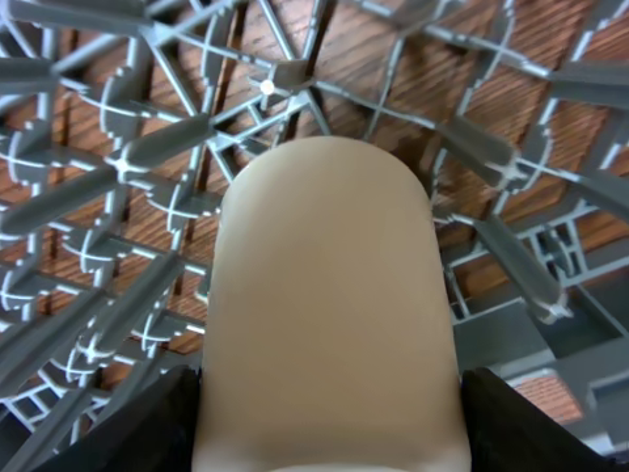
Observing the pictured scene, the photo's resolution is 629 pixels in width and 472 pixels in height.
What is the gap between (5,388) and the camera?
0.17 m

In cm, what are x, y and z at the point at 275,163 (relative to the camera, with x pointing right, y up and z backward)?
(-1.1, 2.0, -11.8)

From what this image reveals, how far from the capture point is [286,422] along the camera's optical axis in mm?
74

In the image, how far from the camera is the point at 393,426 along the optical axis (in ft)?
0.24

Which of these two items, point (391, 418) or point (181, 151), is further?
point (181, 151)

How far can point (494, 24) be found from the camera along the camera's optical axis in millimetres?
174

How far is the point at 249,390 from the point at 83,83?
0.601ft

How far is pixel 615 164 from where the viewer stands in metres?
0.20

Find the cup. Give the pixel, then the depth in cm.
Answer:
[326,302], 8.6 cm

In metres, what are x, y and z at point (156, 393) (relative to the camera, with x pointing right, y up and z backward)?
(-0.029, -0.029, -0.080)

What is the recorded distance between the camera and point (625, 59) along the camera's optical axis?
0.18 metres

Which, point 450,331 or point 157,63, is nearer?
point 450,331

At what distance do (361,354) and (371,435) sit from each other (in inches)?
0.56

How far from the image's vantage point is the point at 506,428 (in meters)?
0.07

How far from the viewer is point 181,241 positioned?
0.23 metres

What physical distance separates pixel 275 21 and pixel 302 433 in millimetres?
166

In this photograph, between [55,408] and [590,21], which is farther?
[55,408]

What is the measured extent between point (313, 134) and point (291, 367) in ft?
0.46
